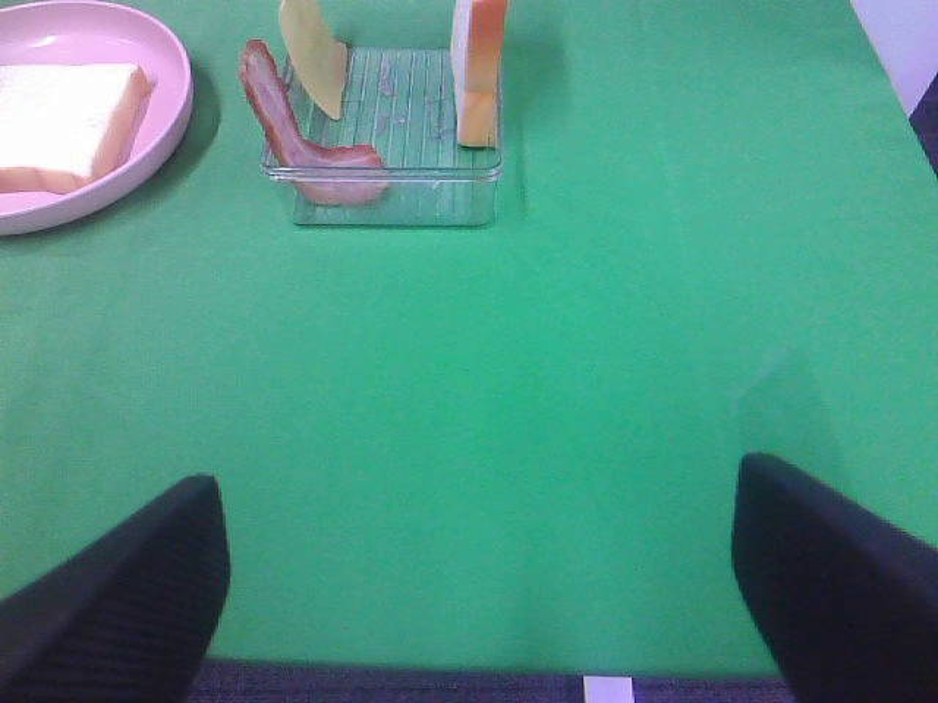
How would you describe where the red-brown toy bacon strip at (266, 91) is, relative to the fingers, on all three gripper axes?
The red-brown toy bacon strip at (266, 91) is 4.1 inches to the left, 1.9 inches up and 12.7 inches forward.

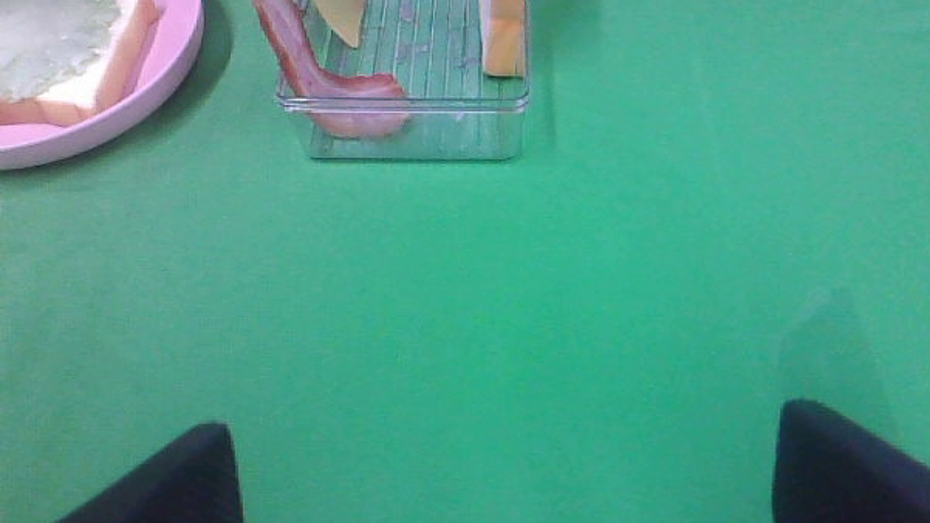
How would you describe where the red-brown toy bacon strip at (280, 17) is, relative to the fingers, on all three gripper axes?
The red-brown toy bacon strip at (280, 17) is 4.1 inches to the left, 1.9 inches up and 12.7 inches forward.

